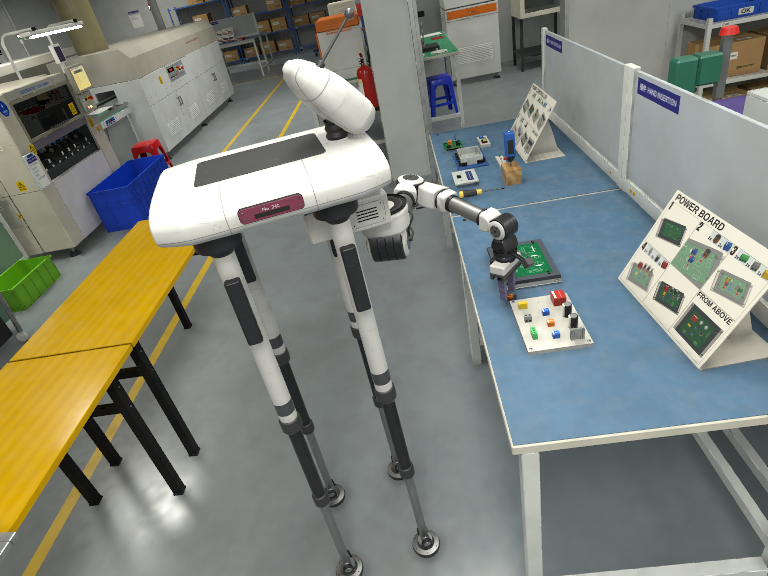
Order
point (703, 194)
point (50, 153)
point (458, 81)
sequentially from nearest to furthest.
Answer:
1. point (703, 194)
2. point (50, 153)
3. point (458, 81)

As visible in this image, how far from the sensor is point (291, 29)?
1417.0cm

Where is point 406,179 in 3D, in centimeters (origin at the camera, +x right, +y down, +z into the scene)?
(7.2, -34.5, 162.2)

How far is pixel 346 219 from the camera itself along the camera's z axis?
3.656ft

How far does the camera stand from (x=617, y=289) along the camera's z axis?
152.7cm

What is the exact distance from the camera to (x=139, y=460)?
2403 millimetres

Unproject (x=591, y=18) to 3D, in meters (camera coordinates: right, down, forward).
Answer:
(1.592, -2.067, 3.914)

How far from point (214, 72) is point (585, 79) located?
27.052ft

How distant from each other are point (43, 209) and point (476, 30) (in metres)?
5.79

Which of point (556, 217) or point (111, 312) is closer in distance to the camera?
point (556, 217)

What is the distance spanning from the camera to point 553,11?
7.03 metres

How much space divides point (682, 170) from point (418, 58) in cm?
294.0

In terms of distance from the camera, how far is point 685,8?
3879 millimetres

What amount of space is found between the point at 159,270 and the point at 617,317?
1982mm

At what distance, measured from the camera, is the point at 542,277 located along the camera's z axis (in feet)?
5.30

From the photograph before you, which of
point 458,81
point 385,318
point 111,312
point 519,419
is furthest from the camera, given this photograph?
point 458,81

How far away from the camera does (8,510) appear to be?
53.06 inches

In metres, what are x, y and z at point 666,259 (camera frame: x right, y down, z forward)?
(0.772, -0.078, 1.394)

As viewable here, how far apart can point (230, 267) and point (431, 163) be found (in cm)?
365.8

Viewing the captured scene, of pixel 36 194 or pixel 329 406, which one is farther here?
pixel 36 194

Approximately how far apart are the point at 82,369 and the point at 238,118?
24.240 ft

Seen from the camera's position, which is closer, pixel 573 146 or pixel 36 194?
pixel 573 146

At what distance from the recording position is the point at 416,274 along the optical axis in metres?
3.33
